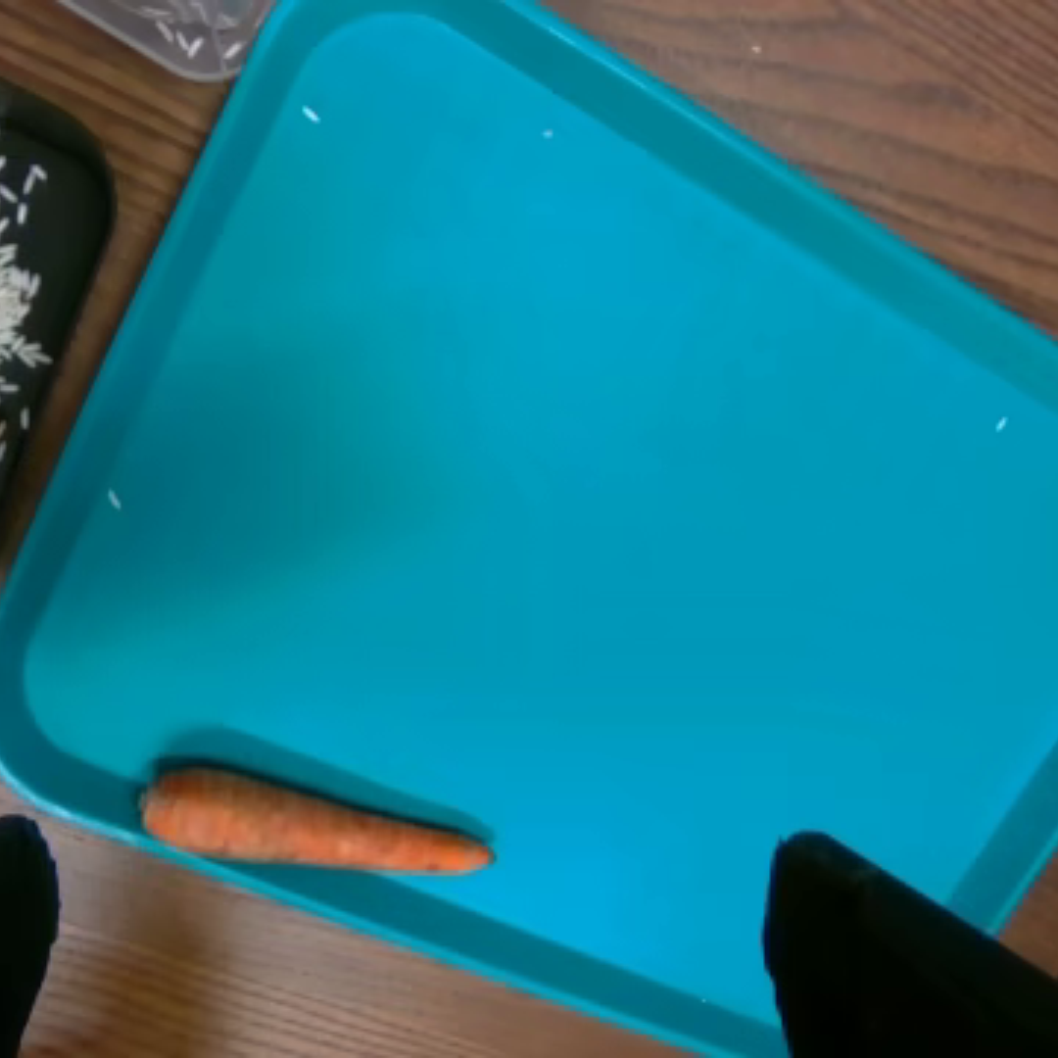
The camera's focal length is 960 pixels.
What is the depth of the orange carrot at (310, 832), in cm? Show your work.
Real span ≈ 12.5 cm
Edges: (146, 799), (480, 866)
Span in the image = sqrt((480 - 146)^2 + (866 - 799)^2) = 341 px
Depth = focal length * real span / span in the image = 960 * 12.5 / 341 = 35.2 cm
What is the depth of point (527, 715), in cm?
35.7
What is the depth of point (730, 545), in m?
0.351
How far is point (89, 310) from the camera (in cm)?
30.0
